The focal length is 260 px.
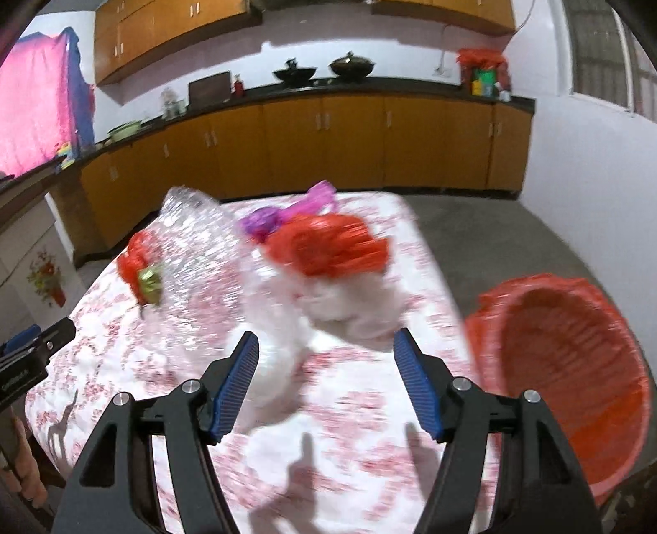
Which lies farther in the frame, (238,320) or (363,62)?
(363,62)

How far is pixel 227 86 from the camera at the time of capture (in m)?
1.613

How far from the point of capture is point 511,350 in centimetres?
27.5

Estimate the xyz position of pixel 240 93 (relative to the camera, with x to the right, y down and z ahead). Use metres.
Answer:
(-0.707, -1.401, 1.654)

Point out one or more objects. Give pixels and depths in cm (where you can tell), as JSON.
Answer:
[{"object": "white bags", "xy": [348, 302], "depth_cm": 20.2}, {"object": "red bag", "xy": [570, 365]}, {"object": "purple bag", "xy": [265, 218], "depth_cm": 29.7}]

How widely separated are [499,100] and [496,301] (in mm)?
1809

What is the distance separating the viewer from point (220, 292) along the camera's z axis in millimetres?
214

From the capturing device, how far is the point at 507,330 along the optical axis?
0.232m

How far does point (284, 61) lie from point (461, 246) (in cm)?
186.8

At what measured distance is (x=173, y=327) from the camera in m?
0.180

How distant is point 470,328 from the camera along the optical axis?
0.221 metres

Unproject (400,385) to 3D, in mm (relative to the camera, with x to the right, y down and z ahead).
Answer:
(55, 91, 179)

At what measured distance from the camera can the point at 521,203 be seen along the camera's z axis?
158.9cm

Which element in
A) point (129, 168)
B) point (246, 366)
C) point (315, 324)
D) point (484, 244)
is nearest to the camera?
point (246, 366)

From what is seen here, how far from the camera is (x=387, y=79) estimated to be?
5.259 feet

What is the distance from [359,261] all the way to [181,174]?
6.257ft

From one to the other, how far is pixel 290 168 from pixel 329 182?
0.899 ft
